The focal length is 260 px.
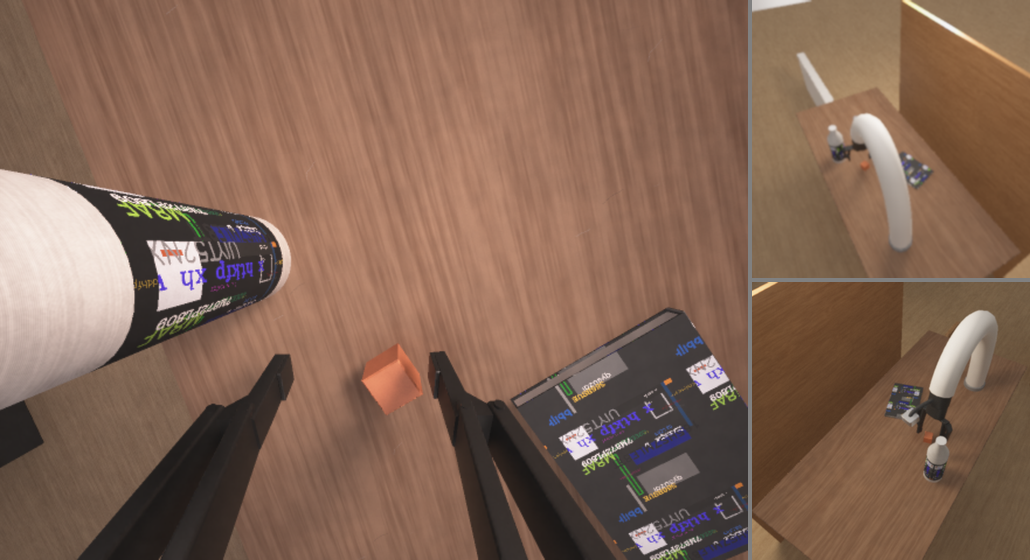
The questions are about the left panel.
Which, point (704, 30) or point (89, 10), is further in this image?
point (89, 10)

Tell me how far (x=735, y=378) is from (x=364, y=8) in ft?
1.20

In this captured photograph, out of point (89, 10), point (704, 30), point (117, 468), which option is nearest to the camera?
point (704, 30)

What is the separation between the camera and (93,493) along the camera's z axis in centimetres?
117.5

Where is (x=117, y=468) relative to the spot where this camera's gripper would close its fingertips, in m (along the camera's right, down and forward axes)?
(-1.128, 0.783, 0.984)

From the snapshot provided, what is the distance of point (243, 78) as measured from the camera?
0.608 ft

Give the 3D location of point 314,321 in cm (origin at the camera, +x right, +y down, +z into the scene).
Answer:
(-4.7, 3.3, 20.6)

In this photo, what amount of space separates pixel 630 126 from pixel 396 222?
0.16 m

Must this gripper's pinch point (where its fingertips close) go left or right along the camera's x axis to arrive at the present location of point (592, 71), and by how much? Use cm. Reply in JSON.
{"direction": "right", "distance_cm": 14.9}

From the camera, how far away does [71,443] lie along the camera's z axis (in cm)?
114.6

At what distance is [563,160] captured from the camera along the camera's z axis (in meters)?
0.17

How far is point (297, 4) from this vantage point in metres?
0.17

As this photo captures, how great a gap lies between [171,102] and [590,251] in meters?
0.32

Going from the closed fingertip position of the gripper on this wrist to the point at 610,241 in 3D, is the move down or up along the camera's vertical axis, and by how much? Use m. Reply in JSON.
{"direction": "up", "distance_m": 0.080}

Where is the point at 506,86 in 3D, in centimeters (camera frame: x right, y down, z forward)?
(8.8, -12.9, 17.2)

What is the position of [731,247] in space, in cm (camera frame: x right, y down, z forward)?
(24.0, -2.2, 17.3)

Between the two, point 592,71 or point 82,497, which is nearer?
point 592,71

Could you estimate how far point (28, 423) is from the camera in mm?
1127

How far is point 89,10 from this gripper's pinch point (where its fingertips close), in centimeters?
32.1

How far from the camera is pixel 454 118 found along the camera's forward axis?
6.97 inches

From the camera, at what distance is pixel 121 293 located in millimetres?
77

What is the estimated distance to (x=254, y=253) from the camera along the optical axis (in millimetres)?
150

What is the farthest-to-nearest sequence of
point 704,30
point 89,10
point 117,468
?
1. point 117,468
2. point 89,10
3. point 704,30

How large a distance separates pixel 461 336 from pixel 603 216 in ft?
0.42

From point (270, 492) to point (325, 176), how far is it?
0.28 meters

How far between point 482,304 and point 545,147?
0.379ft
